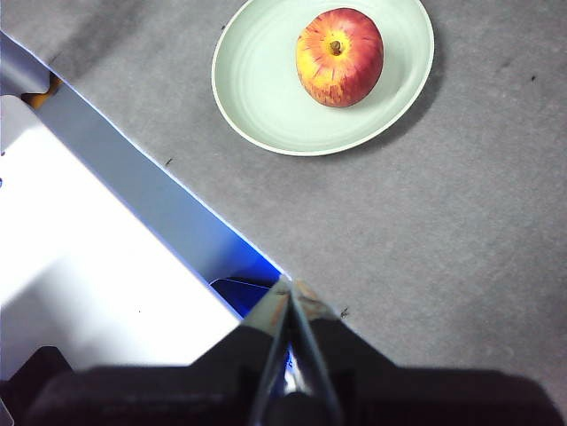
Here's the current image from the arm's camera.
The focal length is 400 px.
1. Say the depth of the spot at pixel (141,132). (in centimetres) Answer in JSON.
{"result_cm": 40.7}
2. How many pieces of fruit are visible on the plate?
Only one
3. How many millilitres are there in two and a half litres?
There are 2,500 millilitres in two and a half litres.
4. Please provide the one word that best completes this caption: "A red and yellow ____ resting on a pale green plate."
Apple
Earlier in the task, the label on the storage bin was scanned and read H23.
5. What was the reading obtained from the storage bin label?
The storage bin label read H23.
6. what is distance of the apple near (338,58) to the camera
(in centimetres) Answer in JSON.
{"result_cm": 30.6}
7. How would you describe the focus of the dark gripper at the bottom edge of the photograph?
Blurred and out of focus
